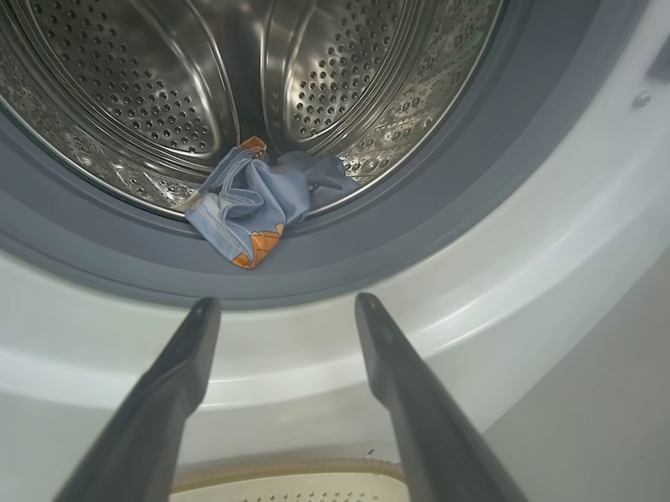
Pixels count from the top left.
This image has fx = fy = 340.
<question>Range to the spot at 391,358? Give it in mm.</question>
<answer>Depth: 80 mm.</answer>
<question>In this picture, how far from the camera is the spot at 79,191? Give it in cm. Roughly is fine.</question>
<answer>Roughly 18 cm from the viewpoint.</answer>
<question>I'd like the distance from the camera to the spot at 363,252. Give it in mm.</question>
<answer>The spot at 363,252 sits about 203 mm away.</answer>
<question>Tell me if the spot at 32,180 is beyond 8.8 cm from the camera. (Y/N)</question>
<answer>Y</answer>
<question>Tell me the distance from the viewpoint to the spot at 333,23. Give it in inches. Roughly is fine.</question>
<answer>It's 17 in away.</answer>
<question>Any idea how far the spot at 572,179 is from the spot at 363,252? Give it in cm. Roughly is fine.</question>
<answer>Around 13 cm.</answer>
